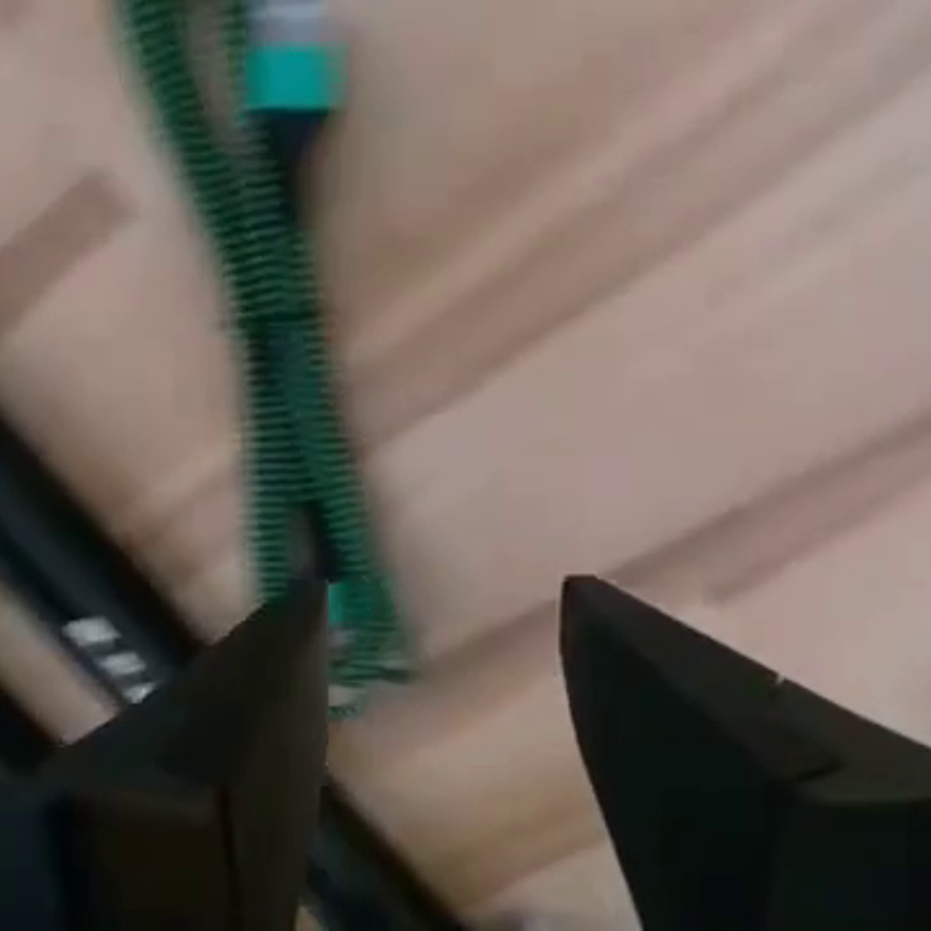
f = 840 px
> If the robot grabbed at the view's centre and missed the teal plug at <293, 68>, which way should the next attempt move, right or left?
left
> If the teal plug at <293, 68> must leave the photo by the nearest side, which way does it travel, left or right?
left
